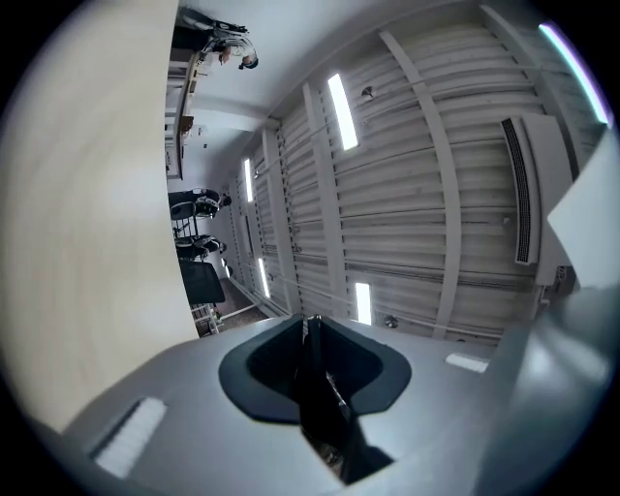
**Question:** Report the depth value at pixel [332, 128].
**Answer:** Around 2.24 m.

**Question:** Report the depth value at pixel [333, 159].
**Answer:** Around 2.39 m.

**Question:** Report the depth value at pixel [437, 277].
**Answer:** Around 1.55 m.

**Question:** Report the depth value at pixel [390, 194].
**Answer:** Around 1.84 m.

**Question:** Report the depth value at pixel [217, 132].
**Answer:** Around 2.89 m.

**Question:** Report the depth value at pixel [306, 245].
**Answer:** Around 3.37 m.

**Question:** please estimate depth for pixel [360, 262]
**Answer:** Around 2.42 m.

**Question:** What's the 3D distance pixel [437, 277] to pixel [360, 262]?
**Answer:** Around 1.20 m.

